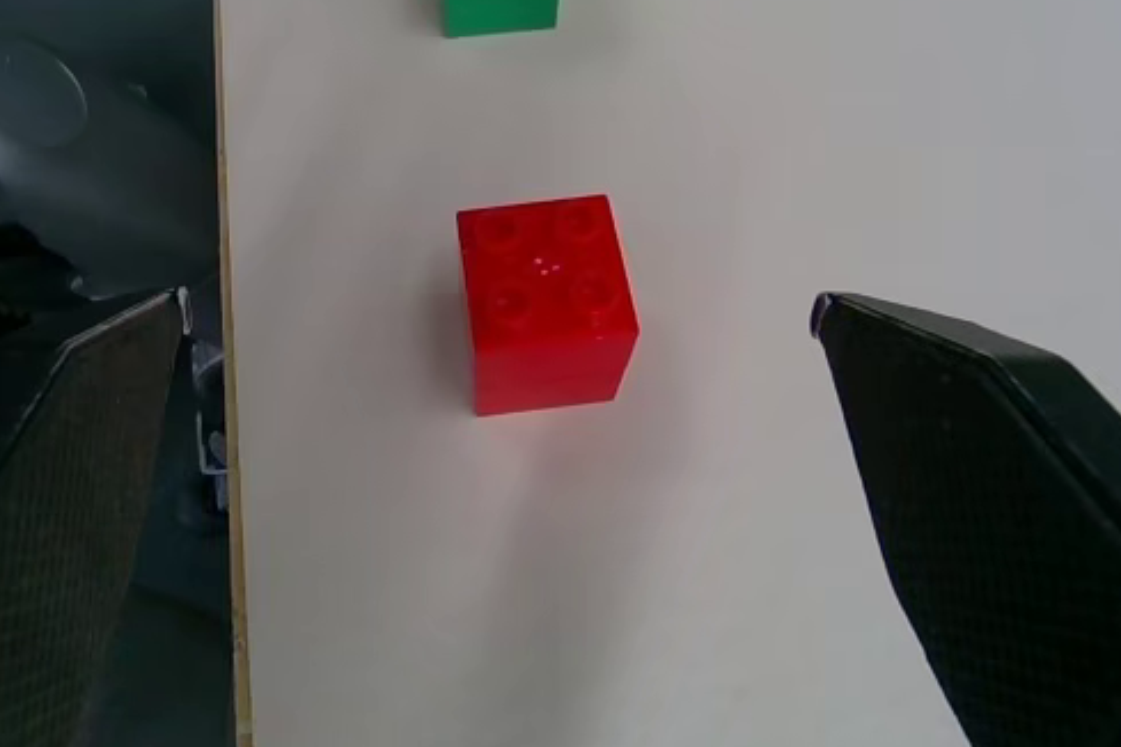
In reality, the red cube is 3 cm wide.
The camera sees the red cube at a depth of 17 cm.
